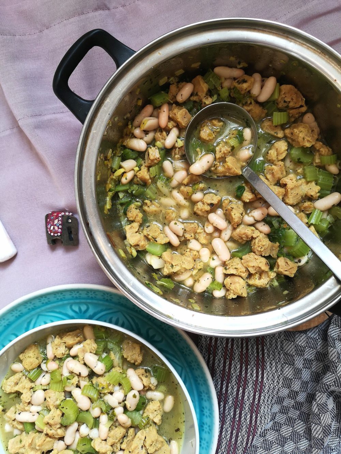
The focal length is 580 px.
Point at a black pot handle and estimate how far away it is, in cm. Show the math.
Location: (75, 60)
Edges: (62, 102), (108, 33)
Size in pixels = √((108 − 62)² + (102 − 33)²) = 83 px
Actual size ≈ 6.2 cm
Distance = focal length × actual size / size in pixels = 580 × 6.2 / 83 = 43.3 cm
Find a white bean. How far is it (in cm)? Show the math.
Location: (228, 72)
Edges: (213, 71), (245, 73)
Size in pixels = √((245 − 213)² + (73 − 71)²) = 32 px
Actual size ≈ 2.6 cm
Distance = focal length × actual size / size in pixels = 580 × 2.6 / 32 = 47.1 cm
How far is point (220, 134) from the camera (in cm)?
50.3
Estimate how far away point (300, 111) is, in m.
0.492
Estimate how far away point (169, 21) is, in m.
0.510
